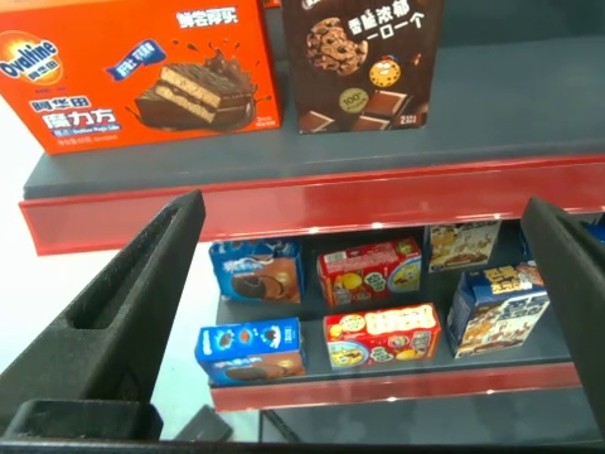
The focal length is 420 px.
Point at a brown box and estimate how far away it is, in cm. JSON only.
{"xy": [362, 42], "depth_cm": 15.9}
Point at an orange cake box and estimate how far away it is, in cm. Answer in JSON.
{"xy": [119, 73], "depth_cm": 17.1}
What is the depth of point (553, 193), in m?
0.187
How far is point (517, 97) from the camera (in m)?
0.208
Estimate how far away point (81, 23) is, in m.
0.154
